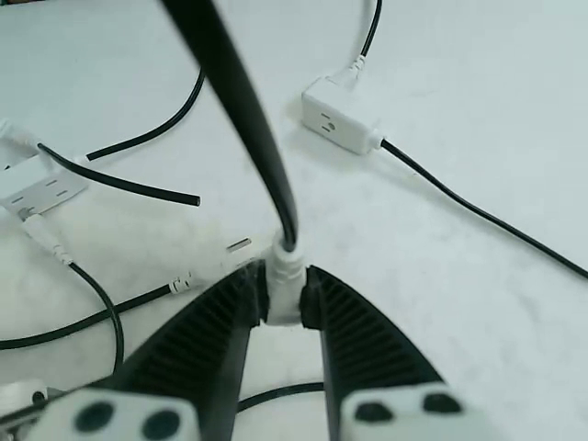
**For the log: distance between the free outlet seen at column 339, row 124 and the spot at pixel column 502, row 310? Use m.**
0.135 meters

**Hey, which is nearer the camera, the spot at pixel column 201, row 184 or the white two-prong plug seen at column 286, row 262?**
the white two-prong plug seen at column 286, row 262

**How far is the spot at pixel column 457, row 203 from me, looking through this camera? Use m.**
0.239 meters

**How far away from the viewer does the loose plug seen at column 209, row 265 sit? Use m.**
0.242 meters

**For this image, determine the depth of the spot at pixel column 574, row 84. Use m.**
0.263 meters

